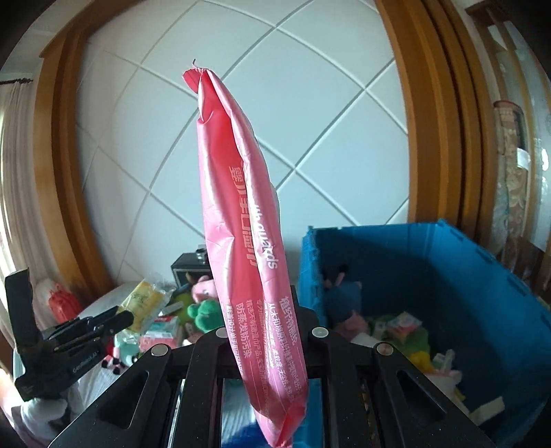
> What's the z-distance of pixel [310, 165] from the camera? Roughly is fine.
approximately 0.67m
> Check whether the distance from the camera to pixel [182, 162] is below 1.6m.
yes
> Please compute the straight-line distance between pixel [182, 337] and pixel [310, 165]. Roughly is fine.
approximately 0.64m
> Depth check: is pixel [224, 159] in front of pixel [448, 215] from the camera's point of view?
yes
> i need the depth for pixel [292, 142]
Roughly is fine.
approximately 0.65m
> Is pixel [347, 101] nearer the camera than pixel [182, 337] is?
no
